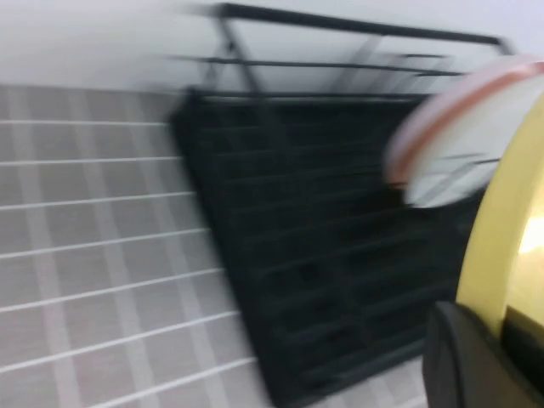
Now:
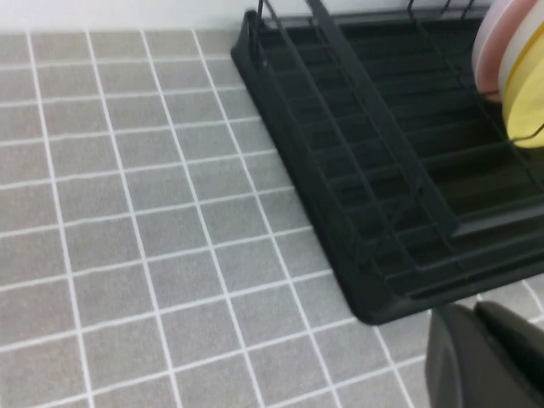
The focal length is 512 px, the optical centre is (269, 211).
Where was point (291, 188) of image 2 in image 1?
[222, 269]
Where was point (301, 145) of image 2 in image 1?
[234, 230]
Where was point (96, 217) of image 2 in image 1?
[20, 304]
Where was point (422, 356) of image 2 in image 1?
out of view
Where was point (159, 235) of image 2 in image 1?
[88, 323]
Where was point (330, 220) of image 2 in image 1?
[260, 309]
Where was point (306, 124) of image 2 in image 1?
[239, 207]
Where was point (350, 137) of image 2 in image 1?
[278, 220]
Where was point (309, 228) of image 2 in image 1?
[238, 312]
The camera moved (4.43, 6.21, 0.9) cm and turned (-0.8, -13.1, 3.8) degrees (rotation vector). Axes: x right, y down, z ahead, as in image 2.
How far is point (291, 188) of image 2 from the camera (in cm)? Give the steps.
Same point in image 1: (222, 269)
Lens distortion: small
Without the rotation = (222, 269) rotated by (0.8, 13.1, -3.8) degrees = (343, 261)
Disparity in y = 261 - 188 = 73 px
Pixels from centre = 261 - 211 = 50 px
Depth = (focal length * move down - pixels from centre * move ahead) / disparity = (512 * 6.21 - 50 * 0.9) / 73 = (3179.52 - 45) / 73 = 3134.52 / 73 = 42.9 cm
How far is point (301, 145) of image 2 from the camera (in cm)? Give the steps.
Same point in image 1: (234, 230)
Lens distortion: small
Without the rotation = (234, 230) rotated by (0.8, 13.1, -3.8) degrees = (353, 221)
Disparity in y = 221 - 145 = 76 px
Pixels from centre = 221 - 211 = 10 px
Depth = (focal length * move down - pixels from centre * move ahead) / disparity = (512 * 6.21 - 10 * 0.9) / 76 = (3179.52 - 9) / 76 = 3170.52 / 76 = 41.7 cm
